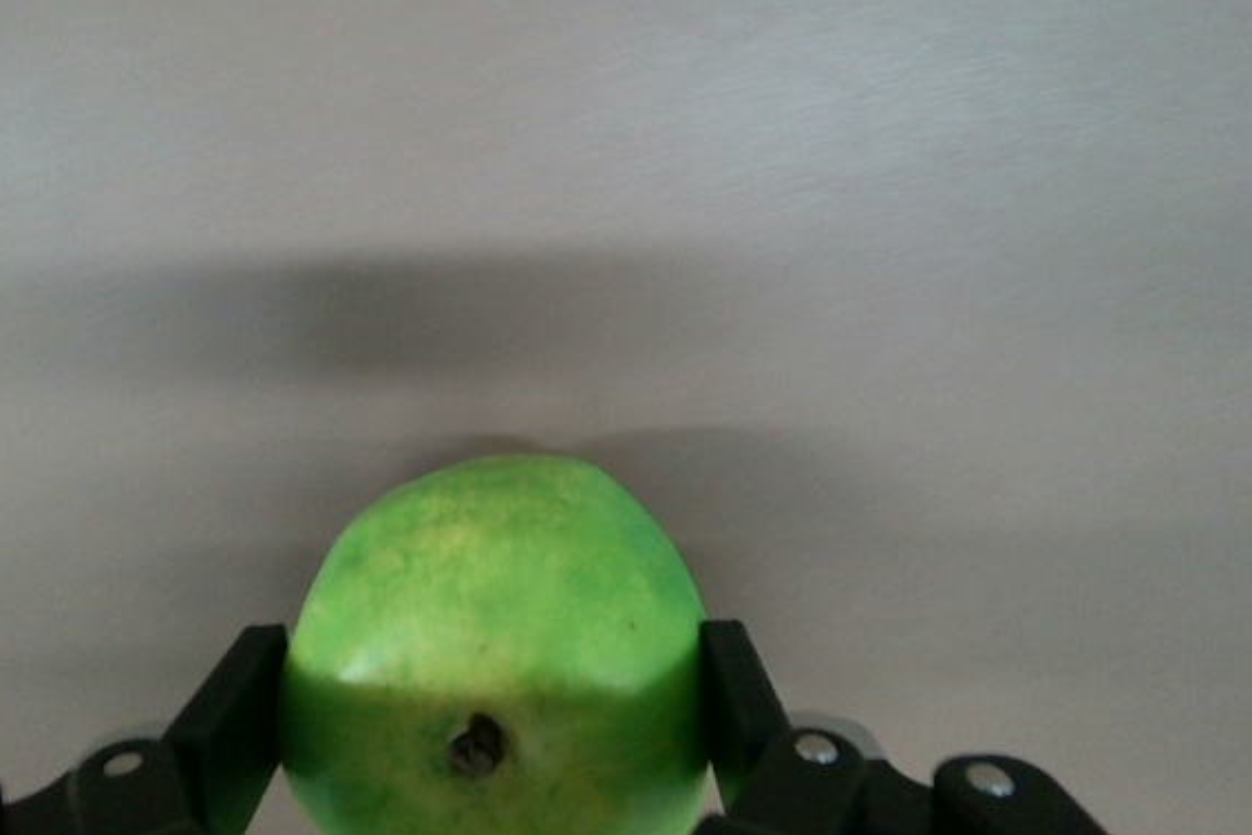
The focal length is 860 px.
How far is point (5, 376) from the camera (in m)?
0.22
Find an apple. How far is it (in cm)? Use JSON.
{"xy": [489, 683], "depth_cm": 12.1}
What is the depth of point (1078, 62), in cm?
18.2
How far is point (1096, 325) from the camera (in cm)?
18.9
